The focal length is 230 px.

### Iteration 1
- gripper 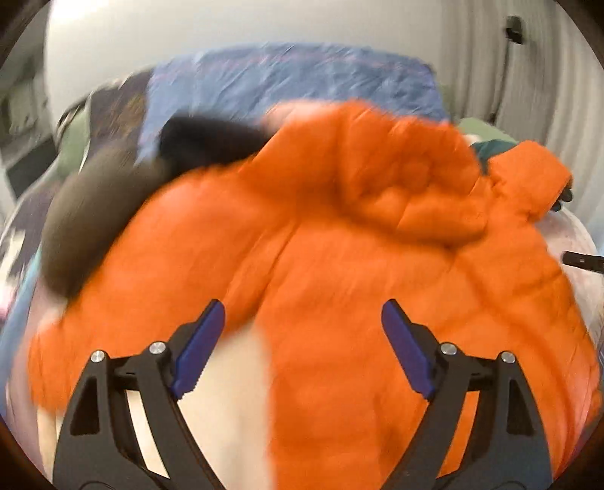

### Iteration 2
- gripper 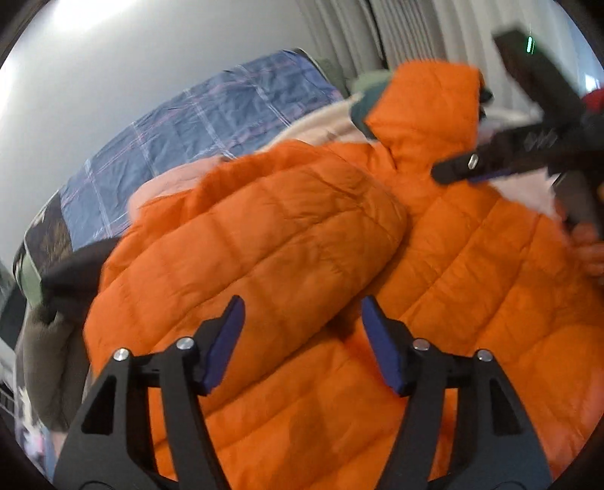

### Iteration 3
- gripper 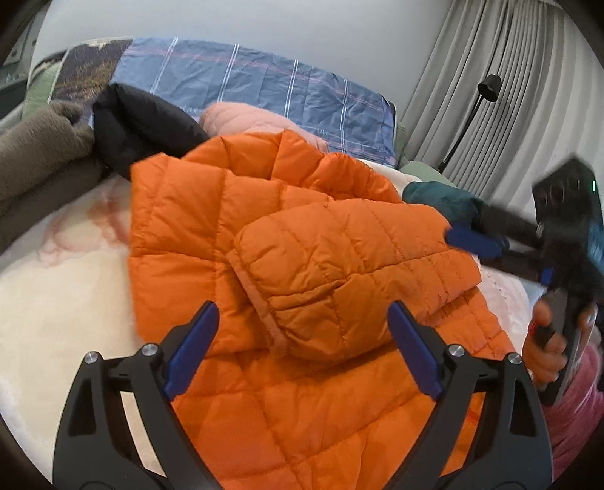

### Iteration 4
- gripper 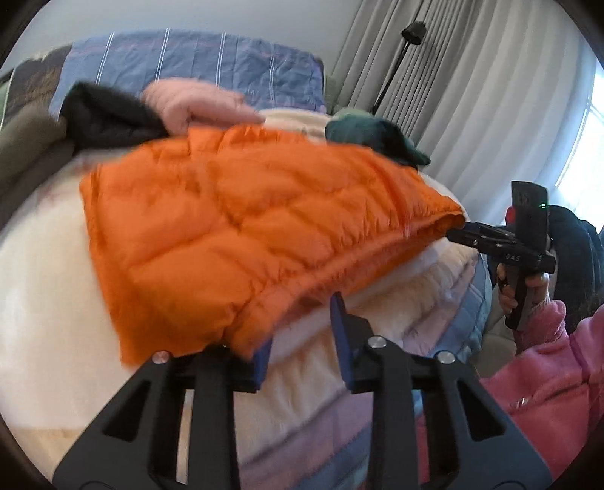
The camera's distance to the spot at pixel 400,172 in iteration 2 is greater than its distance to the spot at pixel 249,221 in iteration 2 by 6.7 cm.
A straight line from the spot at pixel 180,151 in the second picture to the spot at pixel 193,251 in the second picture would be 91.2 cm long.
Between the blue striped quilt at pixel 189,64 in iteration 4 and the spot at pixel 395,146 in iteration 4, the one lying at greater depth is the blue striped quilt at pixel 189,64 in iteration 4.
